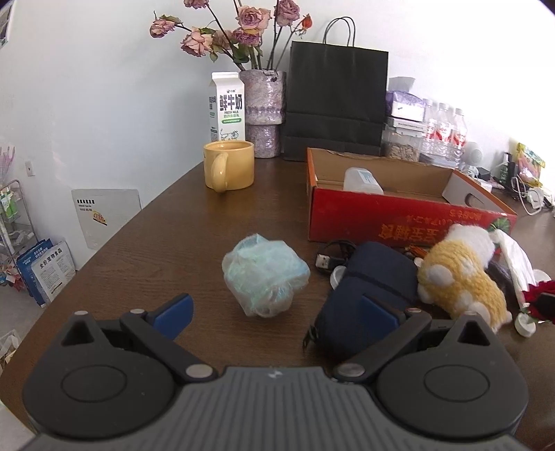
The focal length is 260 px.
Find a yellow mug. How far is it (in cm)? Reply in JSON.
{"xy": [228, 160], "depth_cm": 42.8}
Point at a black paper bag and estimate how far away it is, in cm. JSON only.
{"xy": [336, 85], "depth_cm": 56.5}
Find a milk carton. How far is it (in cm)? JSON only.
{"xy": [226, 99], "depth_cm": 55.0}
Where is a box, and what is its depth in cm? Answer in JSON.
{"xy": [405, 223], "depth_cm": 28.8}
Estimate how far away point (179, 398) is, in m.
0.046
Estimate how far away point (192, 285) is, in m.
0.243
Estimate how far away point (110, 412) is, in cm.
3.7
